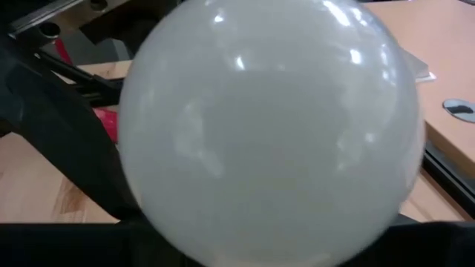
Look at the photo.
[request] Am I, at my fingertips, closer than 80 mm to the bulb near <271, 125>? Answer in JSON.
[reply] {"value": true}
